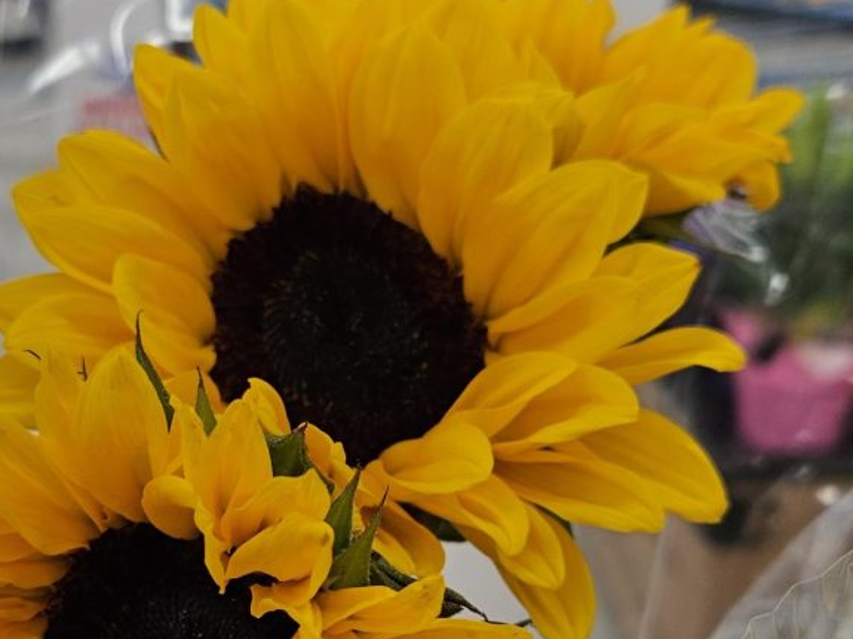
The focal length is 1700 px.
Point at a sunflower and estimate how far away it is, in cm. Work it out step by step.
Pixel: (384, 272)
Endpoints: (68, 138), (720, 485)
Apparent span = sqrt((720 - 68)**2 + (485 - 138)**2) = 739 px
Real span ~ 12.4 cm
Depth = focal length * real span / apparent span = 1700 * 12.4 / 739 = 28.5 cm
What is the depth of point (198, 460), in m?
0.239
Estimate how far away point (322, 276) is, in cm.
30.0
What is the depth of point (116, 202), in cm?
29.1
